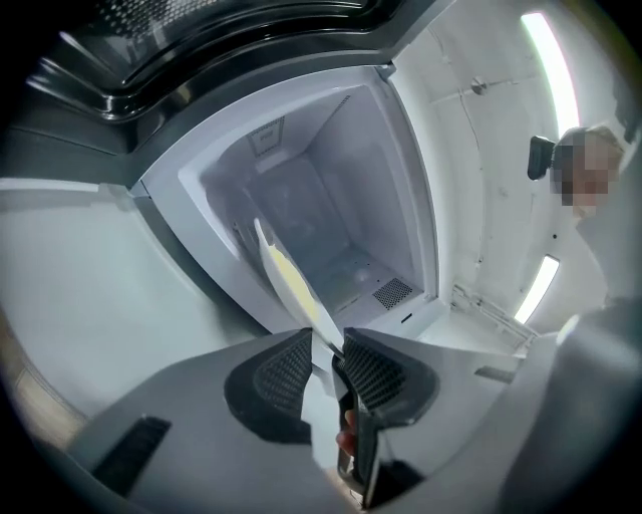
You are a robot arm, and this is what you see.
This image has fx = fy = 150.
Give me the depth of pixel 409,292. Report lengths in centimetres. Around 22.8 centimetres.
Which of pixel 184,304 and pixel 304,240 is the camera farther from? Pixel 304,240.
Which object has the greater depth, pixel 350,260 or pixel 406,264? Pixel 350,260.
How far into the scene is pixel 388,207, counting from the camera, in centimetres? Around 19.3 centimetres.
Please report the distance between the lens and pixel 231,234. Report lengths in centimetres. Around 13.3 centimetres.
How long would a straight line from pixel 304,240 to pixel 388,207 be, in centimetres? Around 24.9 centimetres.
